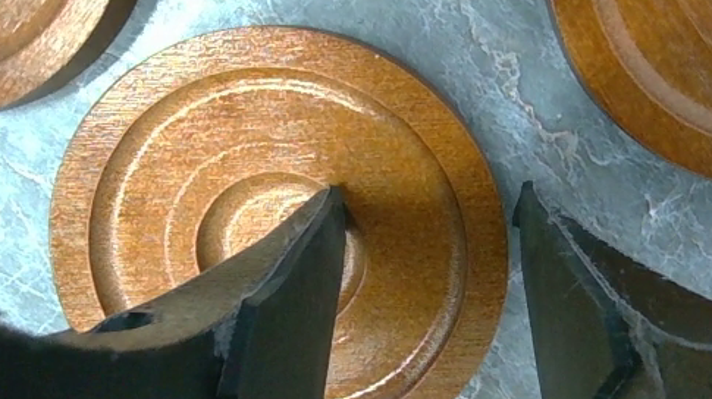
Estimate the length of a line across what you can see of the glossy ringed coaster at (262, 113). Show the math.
Physical size ≈ 10.8 cm
Edge pixels: (88, 114), (492, 336)
Apparent size = √((492 - 88)² + (336 - 114)²) = 461 px
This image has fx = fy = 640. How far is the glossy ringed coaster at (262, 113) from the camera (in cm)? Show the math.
Depth = focal length · physical size / apparent size = 640 · 10.8 / 461 = 15.0 cm
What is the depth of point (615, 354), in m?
0.069
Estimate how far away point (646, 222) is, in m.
0.155
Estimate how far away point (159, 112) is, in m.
0.145
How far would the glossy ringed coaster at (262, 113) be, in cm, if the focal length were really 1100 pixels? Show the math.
Depth = focal length · physical size / apparent size = 1100 · 10.8 / 461 = 25.8 cm
